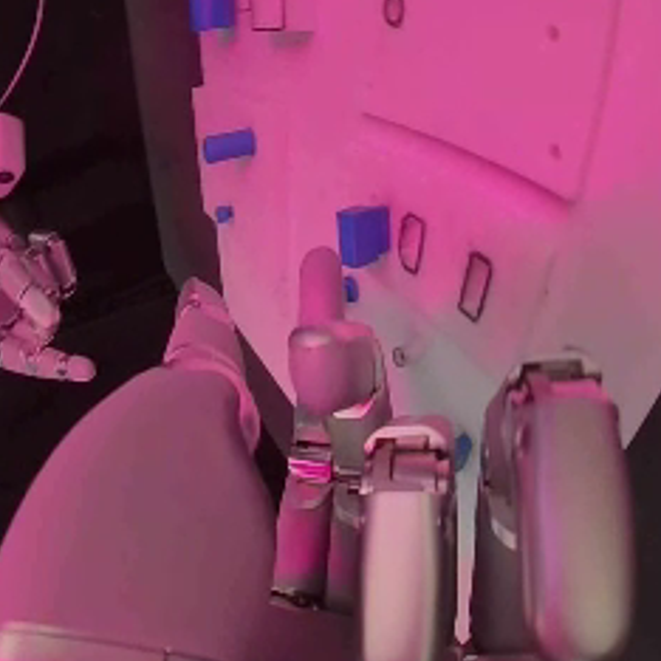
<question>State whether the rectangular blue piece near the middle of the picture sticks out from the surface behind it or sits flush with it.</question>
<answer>It sticks out from the surface.</answer>
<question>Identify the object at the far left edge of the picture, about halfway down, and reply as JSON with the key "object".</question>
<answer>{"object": "robotic hand"}</answer>
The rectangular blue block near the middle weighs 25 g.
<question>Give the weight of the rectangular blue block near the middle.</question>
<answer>25 g</answer>
<question>Of the blue block at (365, 233) and point (173, 12), is the latter farther from the camera? Write 1 for yes and 0 for no.</question>
<answer>1</answer>
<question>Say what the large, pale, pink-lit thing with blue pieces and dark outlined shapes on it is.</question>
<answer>It is a large panel or board.</answer>
